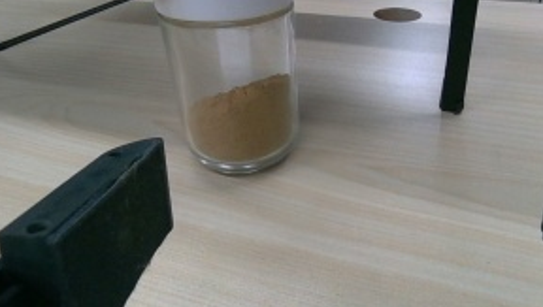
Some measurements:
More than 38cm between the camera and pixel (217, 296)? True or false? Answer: false
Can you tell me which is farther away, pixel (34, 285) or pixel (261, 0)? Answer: pixel (261, 0)
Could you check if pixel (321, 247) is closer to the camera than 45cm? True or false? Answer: true
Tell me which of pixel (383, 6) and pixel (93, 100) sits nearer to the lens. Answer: pixel (93, 100)
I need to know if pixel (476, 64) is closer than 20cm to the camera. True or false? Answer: false
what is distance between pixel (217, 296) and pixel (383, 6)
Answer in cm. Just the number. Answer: 44.0
